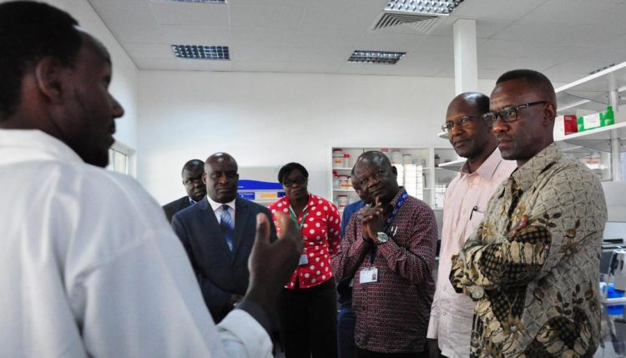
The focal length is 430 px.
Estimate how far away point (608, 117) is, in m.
2.695
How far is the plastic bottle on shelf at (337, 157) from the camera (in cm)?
641.8
